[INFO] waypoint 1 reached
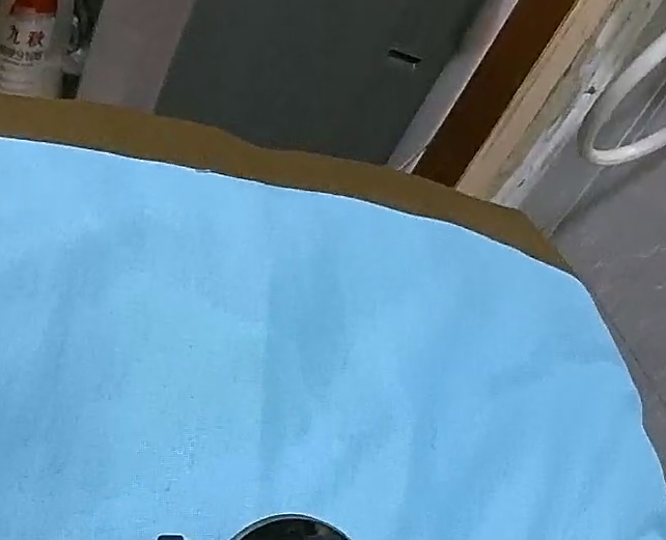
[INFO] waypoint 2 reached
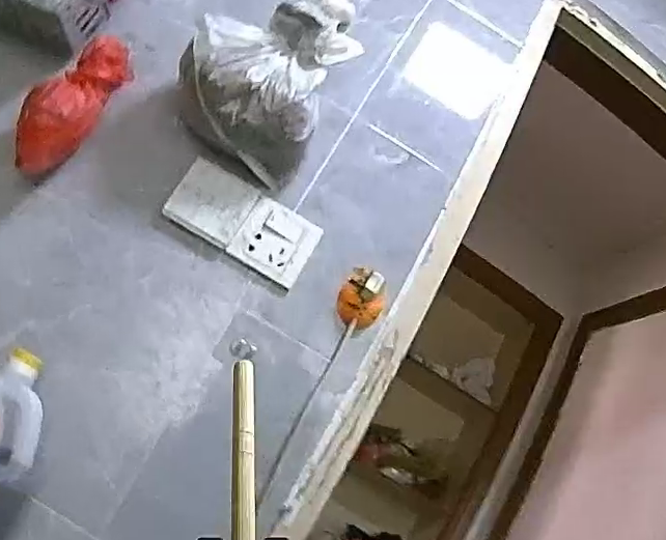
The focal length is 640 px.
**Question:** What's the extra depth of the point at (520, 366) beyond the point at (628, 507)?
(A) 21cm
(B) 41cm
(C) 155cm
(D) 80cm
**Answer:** (D) 80cm

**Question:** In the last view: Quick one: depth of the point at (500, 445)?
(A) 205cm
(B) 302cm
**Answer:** (A) 205cm

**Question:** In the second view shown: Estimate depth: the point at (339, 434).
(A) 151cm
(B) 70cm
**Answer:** (B) 70cm

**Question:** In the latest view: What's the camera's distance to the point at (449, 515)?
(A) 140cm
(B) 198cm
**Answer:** (B) 198cm

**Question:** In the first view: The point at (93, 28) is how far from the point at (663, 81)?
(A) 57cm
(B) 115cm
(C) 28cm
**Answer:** (B) 115cm

